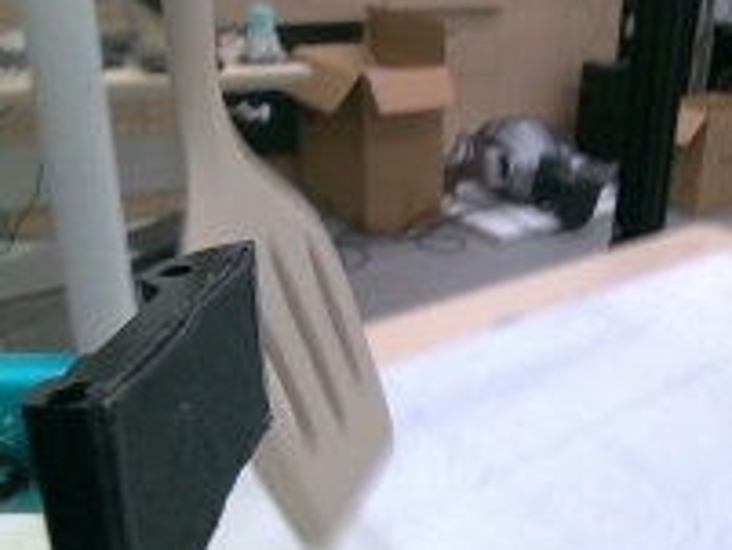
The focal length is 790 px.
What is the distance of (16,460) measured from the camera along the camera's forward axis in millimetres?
81

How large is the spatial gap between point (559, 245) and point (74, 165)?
2305mm

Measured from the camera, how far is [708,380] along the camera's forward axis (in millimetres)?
503

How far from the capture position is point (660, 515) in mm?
388

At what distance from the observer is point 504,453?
1.453ft

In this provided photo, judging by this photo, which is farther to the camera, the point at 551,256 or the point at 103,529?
the point at 551,256

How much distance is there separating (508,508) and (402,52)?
238.6cm

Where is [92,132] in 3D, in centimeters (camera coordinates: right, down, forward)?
(-7.7, -4.1, 24.0)

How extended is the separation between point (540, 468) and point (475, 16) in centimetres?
292.4

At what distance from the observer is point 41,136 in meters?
0.239

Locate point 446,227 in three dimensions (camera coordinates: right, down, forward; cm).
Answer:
(27.2, -15.8, 261.4)

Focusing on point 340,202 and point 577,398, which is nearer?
point 577,398

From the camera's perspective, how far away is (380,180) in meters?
2.498

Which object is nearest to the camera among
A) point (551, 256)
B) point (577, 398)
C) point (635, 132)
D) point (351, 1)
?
point (577, 398)

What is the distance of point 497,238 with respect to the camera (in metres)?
2.512

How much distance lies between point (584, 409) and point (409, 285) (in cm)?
172.6

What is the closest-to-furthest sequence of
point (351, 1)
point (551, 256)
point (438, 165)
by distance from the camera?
point (551, 256) → point (438, 165) → point (351, 1)

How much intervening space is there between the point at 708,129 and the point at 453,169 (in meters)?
0.899

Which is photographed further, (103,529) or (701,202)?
(701,202)

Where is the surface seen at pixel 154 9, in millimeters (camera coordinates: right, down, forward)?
(-414, -532, 1635)

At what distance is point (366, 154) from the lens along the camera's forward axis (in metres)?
2.440

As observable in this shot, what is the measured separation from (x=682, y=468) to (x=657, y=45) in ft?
3.904

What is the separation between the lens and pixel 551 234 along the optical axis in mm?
2524
